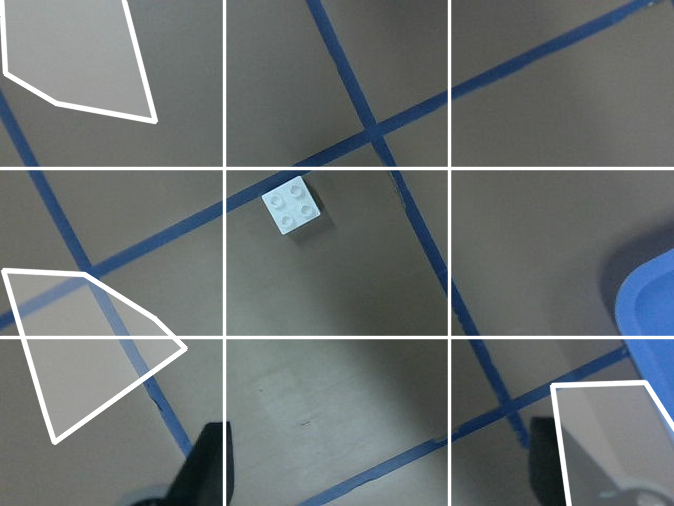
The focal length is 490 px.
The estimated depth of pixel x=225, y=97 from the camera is 360 mm.
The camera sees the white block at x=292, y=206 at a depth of 360 mm.
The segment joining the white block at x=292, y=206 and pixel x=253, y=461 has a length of 208 mm.
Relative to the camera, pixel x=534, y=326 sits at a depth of 383 mm.
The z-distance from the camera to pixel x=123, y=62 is 363 mm.
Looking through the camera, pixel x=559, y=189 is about 371 mm away.
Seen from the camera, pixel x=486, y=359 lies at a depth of 387 mm.
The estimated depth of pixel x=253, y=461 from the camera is 393 mm.
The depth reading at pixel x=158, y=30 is 360 mm.
